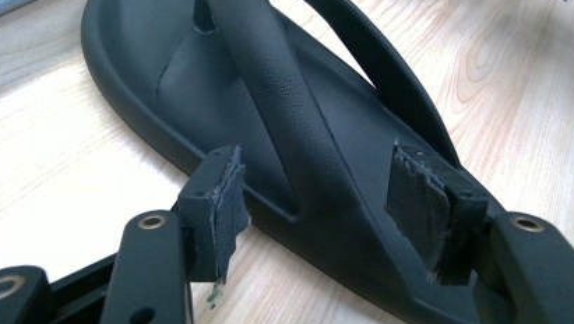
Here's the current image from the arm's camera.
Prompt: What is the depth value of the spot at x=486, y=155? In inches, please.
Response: 9in

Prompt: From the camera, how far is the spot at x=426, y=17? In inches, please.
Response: 10in

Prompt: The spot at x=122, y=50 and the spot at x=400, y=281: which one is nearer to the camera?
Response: The spot at x=400, y=281

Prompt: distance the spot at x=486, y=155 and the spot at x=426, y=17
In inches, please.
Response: 5in

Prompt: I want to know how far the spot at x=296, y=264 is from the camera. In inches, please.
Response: 6in

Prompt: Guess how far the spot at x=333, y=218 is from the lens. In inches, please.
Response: 5in

